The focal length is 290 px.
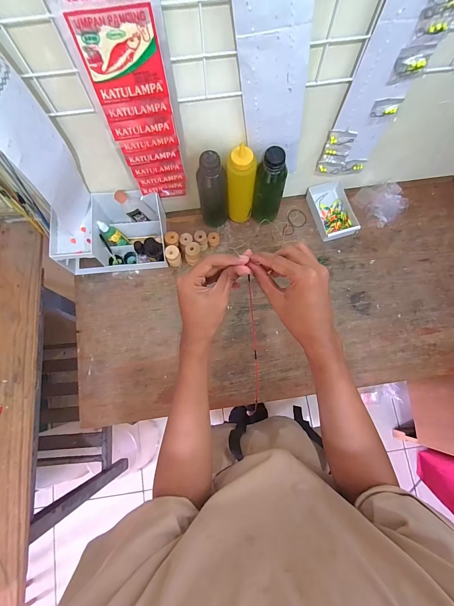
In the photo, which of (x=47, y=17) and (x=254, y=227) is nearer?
(x=47, y=17)

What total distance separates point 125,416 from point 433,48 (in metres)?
0.815

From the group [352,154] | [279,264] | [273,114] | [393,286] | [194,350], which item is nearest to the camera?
[279,264]

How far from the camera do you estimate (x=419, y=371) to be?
0.636 metres

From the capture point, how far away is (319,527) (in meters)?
0.270

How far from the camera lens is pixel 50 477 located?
3.786ft

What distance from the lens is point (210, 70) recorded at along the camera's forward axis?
0.473m

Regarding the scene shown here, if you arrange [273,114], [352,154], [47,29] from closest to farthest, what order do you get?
[47,29]
[273,114]
[352,154]

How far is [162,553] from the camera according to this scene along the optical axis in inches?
9.66

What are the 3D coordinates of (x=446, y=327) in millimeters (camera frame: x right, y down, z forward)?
(518, 64, 665)

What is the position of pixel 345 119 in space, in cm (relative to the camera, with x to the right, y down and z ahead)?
(21.7, -32.5, 55.7)

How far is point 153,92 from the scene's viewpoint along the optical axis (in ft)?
1.473

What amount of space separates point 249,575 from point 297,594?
0.040m

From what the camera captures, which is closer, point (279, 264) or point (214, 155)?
point (279, 264)

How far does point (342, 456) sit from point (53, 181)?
0.608 metres

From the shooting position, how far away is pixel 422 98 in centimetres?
56.0

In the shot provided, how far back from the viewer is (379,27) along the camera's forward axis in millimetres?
427

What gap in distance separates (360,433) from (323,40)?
1.757ft

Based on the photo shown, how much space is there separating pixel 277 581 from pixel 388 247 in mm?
722

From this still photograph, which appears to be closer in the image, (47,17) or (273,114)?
(47,17)

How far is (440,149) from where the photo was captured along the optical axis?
2.225 feet

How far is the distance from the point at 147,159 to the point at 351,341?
22.24 inches

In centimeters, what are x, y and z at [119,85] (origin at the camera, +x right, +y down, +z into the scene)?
(-14.5, -29.2, 43.5)
